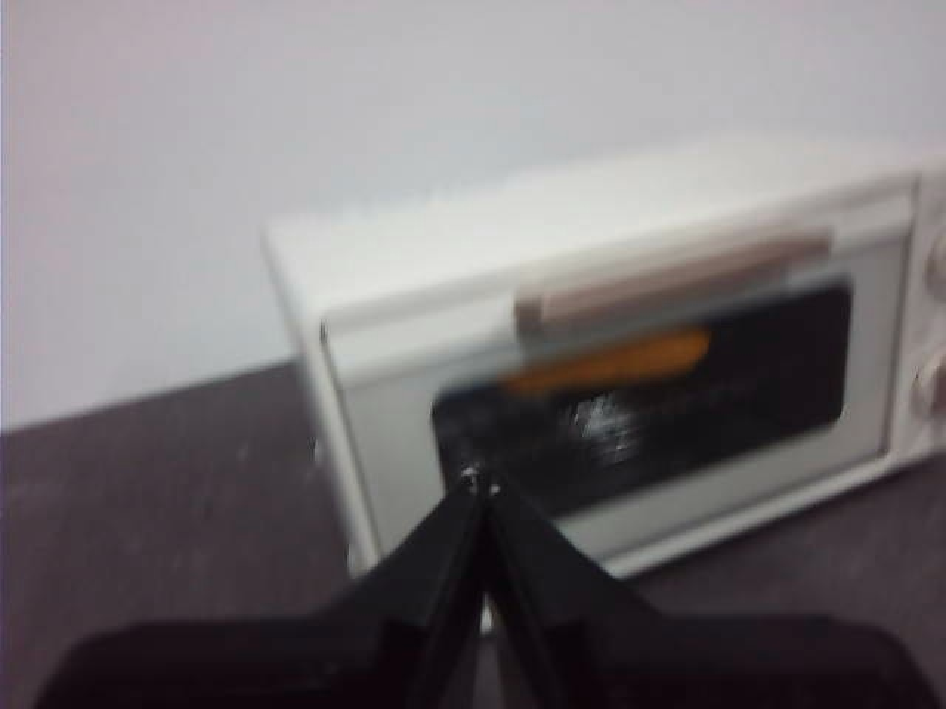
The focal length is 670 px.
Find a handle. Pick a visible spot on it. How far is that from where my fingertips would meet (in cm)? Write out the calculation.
Where the fingertips would meet: at (489, 516), depth ≈ 12.3 cm
Handle: at (550, 306), depth ≈ 24.6 cm
Ahead = object depth − fingertip depth = 24.6 − 12.3 = 12.3 cm
Right of the fingertips ≈ 2.3 cm
Down from the fingertips ≈ -4.8 cm
Straight-line distance = √(ahead² + right² + down²) = √(12.3² + 2.3² + (-4.8)²) = 13.4 cm
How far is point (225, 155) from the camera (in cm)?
67.9
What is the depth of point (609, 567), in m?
0.34
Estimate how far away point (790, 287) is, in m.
0.32
